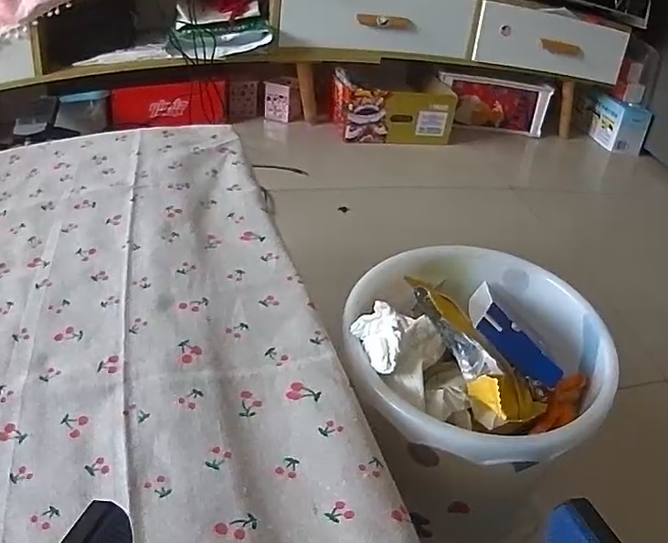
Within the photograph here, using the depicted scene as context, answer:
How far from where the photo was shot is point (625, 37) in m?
1.34

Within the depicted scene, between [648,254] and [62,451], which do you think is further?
[648,254]

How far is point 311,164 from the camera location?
3.990 feet

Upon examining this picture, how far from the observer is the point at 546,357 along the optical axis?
1.119 ft

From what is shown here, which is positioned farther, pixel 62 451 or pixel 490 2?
pixel 490 2

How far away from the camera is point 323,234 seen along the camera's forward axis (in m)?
1.00

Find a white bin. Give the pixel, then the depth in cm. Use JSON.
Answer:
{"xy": [599, 387], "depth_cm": 33.7}

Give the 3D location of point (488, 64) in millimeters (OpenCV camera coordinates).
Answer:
(390, -543, 1350)

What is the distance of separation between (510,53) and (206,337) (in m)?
1.30

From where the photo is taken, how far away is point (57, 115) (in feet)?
3.77

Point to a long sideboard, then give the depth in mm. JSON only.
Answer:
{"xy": [384, 21], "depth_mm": 1235}

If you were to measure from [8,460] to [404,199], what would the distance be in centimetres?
97.2

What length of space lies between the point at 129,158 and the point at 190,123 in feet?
2.96

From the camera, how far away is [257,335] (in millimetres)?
327

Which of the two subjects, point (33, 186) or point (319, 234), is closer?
point (33, 186)

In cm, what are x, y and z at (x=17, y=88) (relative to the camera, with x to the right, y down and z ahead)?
(-74.5, -46.2, 114.6)

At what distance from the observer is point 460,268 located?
0.43 metres

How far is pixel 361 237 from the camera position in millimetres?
999

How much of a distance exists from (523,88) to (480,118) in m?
0.15
